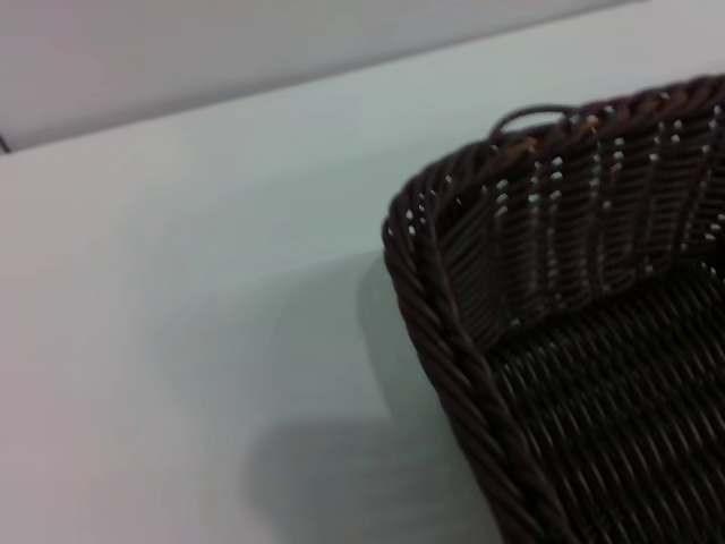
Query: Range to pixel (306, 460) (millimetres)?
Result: Roughly 362 mm
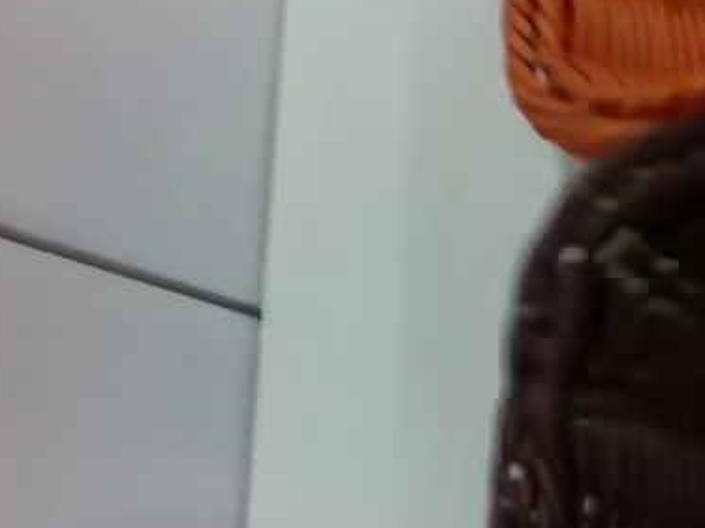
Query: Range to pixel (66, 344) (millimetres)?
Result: Roughly 393 mm
